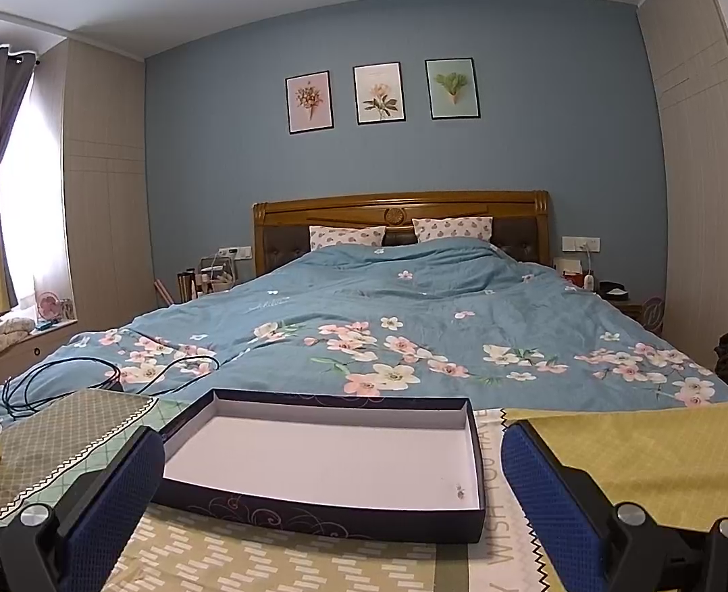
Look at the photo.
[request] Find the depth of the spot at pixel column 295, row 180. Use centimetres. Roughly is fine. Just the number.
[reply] 260
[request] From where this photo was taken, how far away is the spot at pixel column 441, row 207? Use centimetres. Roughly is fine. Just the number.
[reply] 236
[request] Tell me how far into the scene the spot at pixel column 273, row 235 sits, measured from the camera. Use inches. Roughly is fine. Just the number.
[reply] 102
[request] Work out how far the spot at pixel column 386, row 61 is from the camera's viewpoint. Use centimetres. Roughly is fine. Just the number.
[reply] 234
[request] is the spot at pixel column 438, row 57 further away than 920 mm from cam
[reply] Yes.
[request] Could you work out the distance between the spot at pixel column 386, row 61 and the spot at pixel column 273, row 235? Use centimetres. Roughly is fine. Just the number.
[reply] 135
